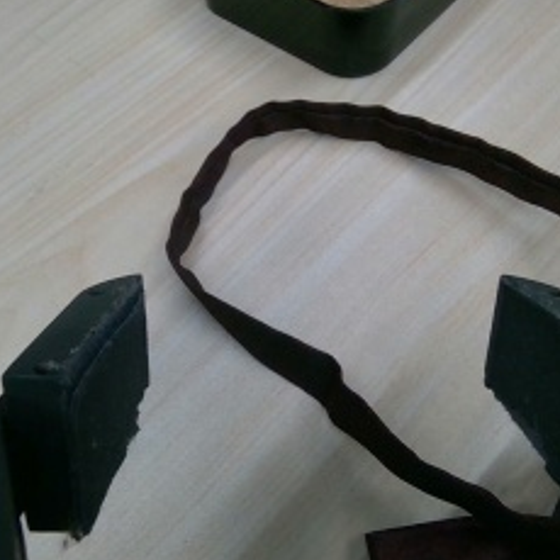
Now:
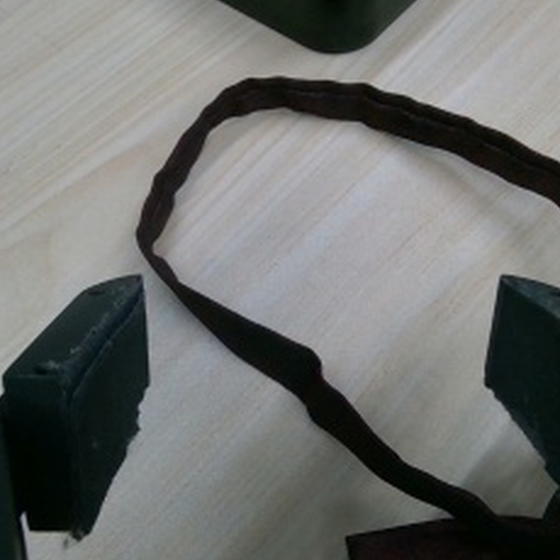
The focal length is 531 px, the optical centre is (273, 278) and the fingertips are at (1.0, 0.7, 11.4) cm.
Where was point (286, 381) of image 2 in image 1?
[307, 386]
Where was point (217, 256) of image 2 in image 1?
[242, 268]
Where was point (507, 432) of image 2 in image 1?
[518, 435]
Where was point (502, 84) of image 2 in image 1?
[512, 105]
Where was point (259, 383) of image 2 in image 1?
[281, 388]
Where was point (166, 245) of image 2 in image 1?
[193, 257]
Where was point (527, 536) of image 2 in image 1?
[540, 528]
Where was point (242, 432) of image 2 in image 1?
[266, 434]
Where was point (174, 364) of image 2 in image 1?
[201, 369]
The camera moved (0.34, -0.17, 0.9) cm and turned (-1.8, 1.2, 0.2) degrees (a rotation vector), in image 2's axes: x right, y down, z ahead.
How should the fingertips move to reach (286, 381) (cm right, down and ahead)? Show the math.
In image 1: (307, 386)
Lens distortion: small
With the camera's turn undone = (307, 386) rotated by (1.8, -1.2, -0.2) degrees = (296, 369)
Shift in y = 369 − 381 = -12 px
Pixels from centre = 369 − 278 = 91 px
Depth = (focal length × move down − pixels from centre × move ahead) / shift = (531 × (-0.17) − 91 × 0.9) / (-12) = (-90.27 − 81.9) / (-12) = -172.17 / (-12) = 14.3 cm
Right of the camera = (x − centre x) × depth / focal length = (286 − 273) × 14.3 / 531 = 0.4 cm
Down from the camera = (y − centre y) × depth / focal length = (381 − 278) × 14.3 / 531 = 2.8 cm
From the fingertips = (right, down, depth) − fingertips = (0.4, 2.8, 14.3) − (1.0, 0.7, 11.4) = (-0.6, 2.1, 2.9) cm
Would closing now pinch that exact spot? no
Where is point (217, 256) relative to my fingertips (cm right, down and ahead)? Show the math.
In image 1: (242, 268)
Lens distortion: small
With the camera's turn undone = (242, 268) rotated by (1.8, -1.2, -0.2) degrees = (231, 251)
Shift in x = 231 − 217 = 14 px
Pixels from centre = 231 − 273 = -42 px
Depth = (focal length × move right − pixels from centre × move ahead) / shift = (531 × 0.34 − (-42) × 0.9) / 14 = (180.54 − (-37.8)) / 14 = 218.34 / 14 = 15.6 cm
Right of the camera = (x − centre x) × depth / focal length = (217 − 273) × 15.6 / 531 = -1.6 cm
Down from the camera = (y − centre y) × depth / focal length = (256 − 278) × 15.6 / 531 = -0.6 cm
From the fingertips = (right, down, depth) − fingertips = (-1.6, -0.6, 15.6) − (1.0, 0.7, 11.4) = (-2.6, -1.3, 4.2) cm
Would closing now pinch that exact spot? no
